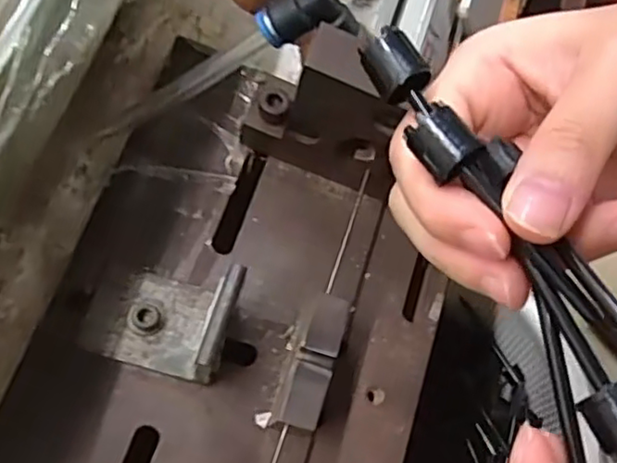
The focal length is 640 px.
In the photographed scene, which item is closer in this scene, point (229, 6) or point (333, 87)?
point (333, 87)

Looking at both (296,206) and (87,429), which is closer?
(87,429)

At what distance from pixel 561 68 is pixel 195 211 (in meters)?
0.156

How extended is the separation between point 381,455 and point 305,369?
56 millimetres

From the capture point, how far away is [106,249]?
26.2cm

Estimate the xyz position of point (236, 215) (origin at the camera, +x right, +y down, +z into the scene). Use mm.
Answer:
(-28, -5, 278)

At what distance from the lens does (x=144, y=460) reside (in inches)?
9.36

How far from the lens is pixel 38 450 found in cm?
24.1

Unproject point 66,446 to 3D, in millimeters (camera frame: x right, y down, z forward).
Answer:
(-85, 79, 240)

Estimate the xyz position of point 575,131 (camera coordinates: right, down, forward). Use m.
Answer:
(0.064, -0.023, 0.149)

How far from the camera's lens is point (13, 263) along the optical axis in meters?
0.270

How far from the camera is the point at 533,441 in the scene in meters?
0.127

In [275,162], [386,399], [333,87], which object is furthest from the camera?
[275,162]

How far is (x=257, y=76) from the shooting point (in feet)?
0.982

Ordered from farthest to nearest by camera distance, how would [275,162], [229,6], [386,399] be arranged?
[229,6] → [275,162] → [386,399]

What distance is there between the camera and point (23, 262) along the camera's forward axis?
0.887 feet

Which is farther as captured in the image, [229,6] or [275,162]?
[229,6]

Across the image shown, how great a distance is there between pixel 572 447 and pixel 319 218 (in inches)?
6.56

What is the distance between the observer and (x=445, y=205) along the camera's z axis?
0.153 meters

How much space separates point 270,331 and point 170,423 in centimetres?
5.1

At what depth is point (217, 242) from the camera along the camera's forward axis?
0.892 feet

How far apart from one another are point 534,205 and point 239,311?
14.9 cm

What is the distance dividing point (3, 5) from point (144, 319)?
0.107m
